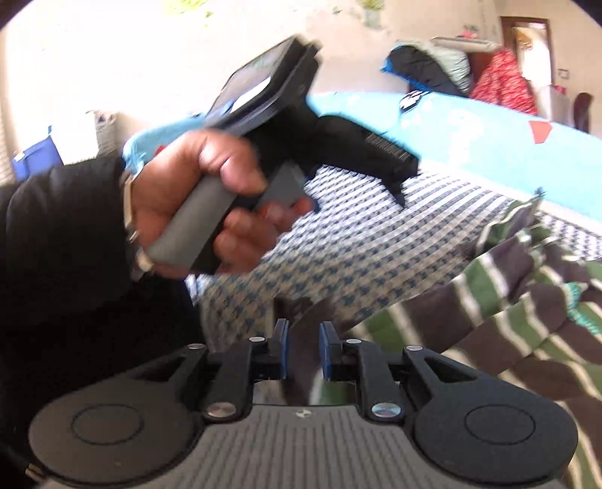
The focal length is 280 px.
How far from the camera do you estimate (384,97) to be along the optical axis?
610mm

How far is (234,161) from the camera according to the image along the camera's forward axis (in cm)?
14.4

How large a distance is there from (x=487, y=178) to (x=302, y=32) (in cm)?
151.1

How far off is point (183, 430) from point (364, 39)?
207.5 centimetres

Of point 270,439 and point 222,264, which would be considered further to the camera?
point 222,264

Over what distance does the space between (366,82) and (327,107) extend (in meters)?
1.109

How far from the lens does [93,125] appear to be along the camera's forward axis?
3.201 feet

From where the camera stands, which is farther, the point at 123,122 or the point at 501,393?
the point at 123,122

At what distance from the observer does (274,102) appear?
133 millimetres

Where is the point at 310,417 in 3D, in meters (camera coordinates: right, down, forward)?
(0.002, 0.034, 0.054)

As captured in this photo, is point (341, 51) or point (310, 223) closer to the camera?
point (310, 223)

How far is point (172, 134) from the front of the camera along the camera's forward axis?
0.918m

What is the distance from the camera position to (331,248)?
0.353 meters

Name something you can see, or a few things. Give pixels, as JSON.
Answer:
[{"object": "striped garment", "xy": [489, 320]}, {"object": "black sleeve", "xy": [63, 233]}]

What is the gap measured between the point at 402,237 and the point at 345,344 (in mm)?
285

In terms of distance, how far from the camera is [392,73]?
133.9 centimetres

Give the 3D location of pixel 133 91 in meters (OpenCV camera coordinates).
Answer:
(-0.928, -0.926, 1.114)

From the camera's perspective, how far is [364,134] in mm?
176
